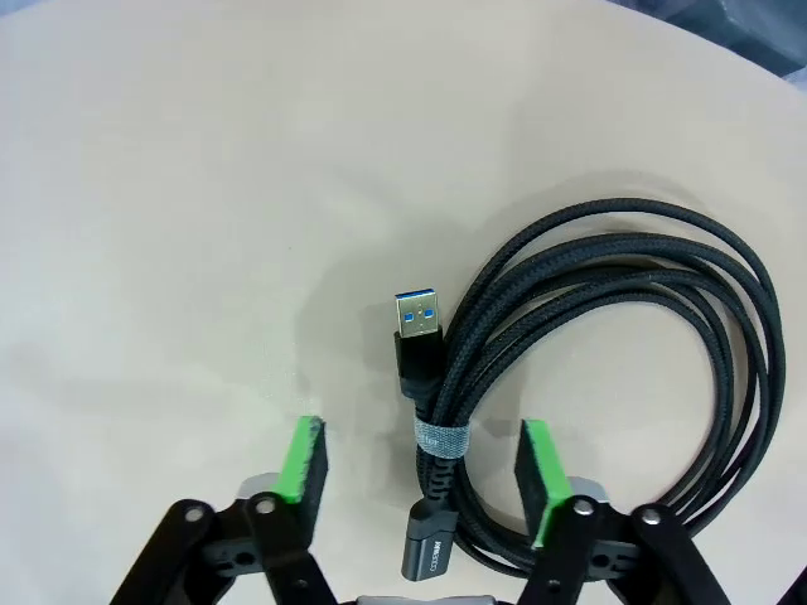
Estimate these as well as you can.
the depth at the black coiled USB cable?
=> 13.7 centimeters.
